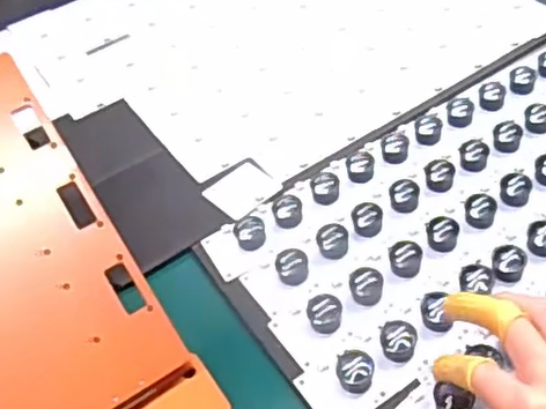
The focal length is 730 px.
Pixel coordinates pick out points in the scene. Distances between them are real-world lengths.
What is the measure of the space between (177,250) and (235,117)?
15.0 centimetres

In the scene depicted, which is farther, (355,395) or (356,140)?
(356,140)

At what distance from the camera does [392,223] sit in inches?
20.44

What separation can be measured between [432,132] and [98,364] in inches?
12.14

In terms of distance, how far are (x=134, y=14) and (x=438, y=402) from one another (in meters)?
0.503

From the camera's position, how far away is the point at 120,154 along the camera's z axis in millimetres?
615

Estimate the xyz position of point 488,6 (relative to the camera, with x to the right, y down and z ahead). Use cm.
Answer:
(20.9, -19.2, 69.1)

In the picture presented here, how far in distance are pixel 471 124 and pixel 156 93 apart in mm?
282

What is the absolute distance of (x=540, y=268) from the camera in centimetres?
47.8

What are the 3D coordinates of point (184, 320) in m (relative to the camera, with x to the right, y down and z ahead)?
(-0.058, 0.077, 0.490)

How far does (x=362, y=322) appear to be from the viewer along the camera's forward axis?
0.471 meters

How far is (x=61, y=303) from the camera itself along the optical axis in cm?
42.3

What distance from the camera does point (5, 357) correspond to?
0.409 metres

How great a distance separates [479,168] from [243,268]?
0.193 metres

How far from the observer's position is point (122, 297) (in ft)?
1.410

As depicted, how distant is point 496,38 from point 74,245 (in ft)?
1.408

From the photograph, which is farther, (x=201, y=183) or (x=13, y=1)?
(x=13, y=1)

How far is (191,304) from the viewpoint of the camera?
1.631 feet

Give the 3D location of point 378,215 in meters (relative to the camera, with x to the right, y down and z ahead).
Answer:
(0.075, 0.007, 0.515)

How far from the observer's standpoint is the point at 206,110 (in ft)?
2.113

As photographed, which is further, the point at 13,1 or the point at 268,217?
the point at 13,1

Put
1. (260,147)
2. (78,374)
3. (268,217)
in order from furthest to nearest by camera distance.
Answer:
(260,147) > (268,217) > (78,374)

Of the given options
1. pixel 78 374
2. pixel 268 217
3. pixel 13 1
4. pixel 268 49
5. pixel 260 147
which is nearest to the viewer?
pixel 78 374
